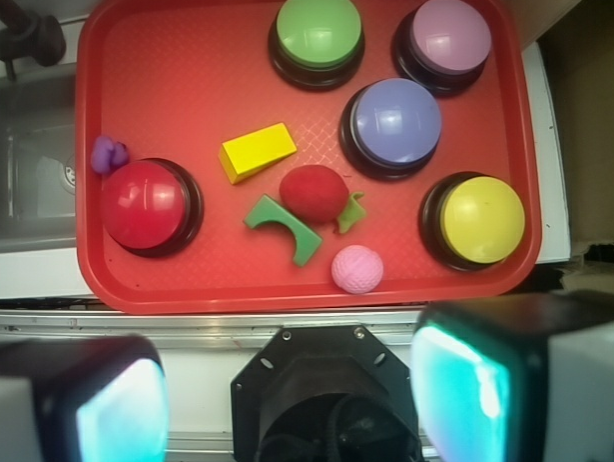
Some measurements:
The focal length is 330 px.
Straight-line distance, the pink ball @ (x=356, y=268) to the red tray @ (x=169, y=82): 23.6 centimeters.
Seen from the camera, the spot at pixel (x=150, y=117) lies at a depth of 28.9 centimeters.
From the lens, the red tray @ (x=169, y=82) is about 29.3 centimeters away.
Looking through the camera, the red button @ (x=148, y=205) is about 25.1 centimeters away.
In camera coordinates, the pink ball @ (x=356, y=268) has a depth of 26.2 centimeters.
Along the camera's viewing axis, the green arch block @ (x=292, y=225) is 26.3 centimeters out.
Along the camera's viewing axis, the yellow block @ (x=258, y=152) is 27.9 centimeters out.
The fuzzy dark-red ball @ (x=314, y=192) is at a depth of 25.6 centimeters.
